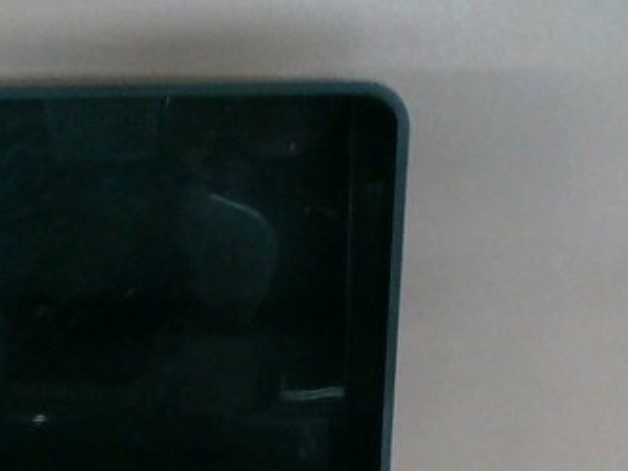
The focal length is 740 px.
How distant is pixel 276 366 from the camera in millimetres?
369

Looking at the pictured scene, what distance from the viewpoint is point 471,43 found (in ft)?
1.07

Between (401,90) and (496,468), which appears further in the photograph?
(496,468)

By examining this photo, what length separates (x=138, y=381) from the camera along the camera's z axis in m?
0.37

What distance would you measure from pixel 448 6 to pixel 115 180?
165 millimetres

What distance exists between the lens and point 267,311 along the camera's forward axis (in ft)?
1.18

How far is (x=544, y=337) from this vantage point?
36.9 cm

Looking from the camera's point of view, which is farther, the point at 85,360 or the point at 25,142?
the point at 85,360

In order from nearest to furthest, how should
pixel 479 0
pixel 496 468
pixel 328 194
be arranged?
pixel 479 0
pixel 328 194
pixel 496 468

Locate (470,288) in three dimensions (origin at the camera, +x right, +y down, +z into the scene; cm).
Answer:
(7.5, 2.6, 36.1)

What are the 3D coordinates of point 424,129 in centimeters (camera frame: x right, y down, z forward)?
(4.9, -4.7, 33.8)

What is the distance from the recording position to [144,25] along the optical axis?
1.062ft

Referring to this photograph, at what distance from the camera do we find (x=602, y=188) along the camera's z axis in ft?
1.14

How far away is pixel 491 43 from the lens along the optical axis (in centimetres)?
32.6

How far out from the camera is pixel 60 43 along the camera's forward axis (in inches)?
12.81

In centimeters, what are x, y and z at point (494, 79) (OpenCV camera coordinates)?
(7.8, -6.7, 33.1)

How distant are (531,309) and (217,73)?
18.6cm

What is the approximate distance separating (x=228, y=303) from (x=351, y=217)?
0.07 metres

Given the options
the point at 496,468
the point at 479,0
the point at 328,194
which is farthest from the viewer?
the point at 496,468

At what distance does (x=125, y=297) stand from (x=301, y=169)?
107 millimetres

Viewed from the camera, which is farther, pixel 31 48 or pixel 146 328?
pixel 146 328

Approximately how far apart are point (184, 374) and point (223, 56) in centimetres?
15.6

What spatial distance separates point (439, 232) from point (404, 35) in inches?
3.57
